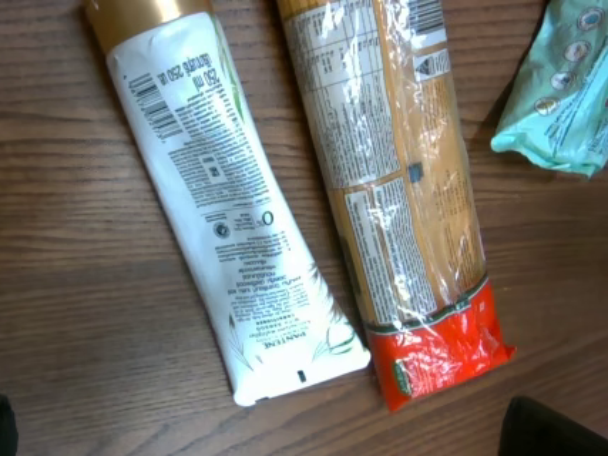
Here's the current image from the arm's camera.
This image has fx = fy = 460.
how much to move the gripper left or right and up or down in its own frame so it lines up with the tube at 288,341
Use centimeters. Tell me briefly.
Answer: It's 1.8 cm to the right and 6.3 cm down.
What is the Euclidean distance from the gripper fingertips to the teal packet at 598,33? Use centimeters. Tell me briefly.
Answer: The fingertips are 30.4 cm from the teal packet at 598,33.
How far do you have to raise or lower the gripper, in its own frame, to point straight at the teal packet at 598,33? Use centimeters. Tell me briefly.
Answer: You'd move 7.2 cm up.
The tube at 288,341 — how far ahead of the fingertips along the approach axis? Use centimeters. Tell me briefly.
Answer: 11.4 cm or so.
